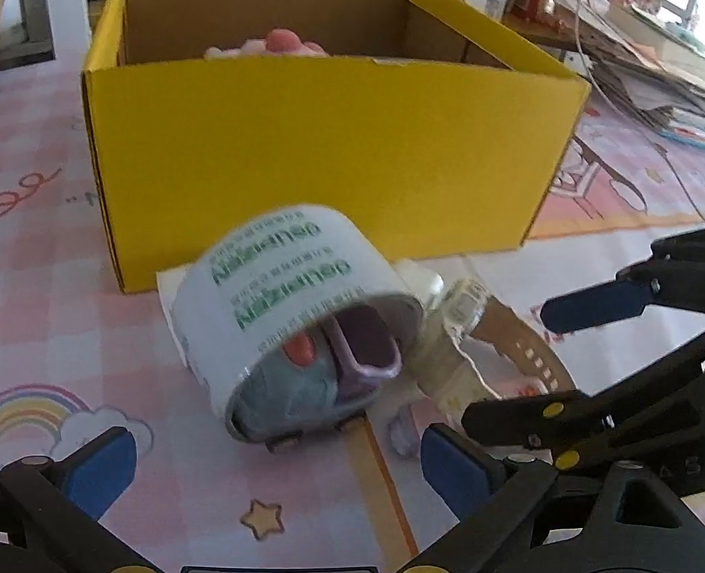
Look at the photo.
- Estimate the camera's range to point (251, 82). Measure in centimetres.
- About 17.3 centimetres
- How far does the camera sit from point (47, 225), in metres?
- About 0.253 metres
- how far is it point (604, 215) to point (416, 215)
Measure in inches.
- About 8.3 inches
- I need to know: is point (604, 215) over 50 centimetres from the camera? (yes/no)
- No
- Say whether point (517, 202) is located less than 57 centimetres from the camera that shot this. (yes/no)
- Yes
